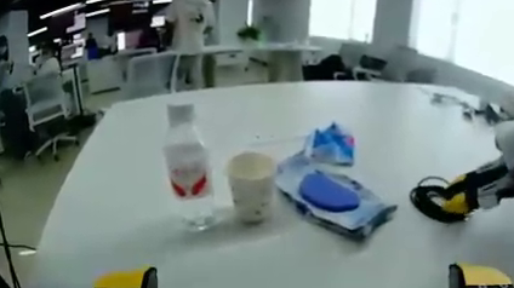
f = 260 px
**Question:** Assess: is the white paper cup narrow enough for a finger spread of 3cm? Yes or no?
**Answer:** no

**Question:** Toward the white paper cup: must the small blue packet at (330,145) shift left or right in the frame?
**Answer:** left

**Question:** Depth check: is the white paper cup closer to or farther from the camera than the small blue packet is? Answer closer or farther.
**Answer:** closer

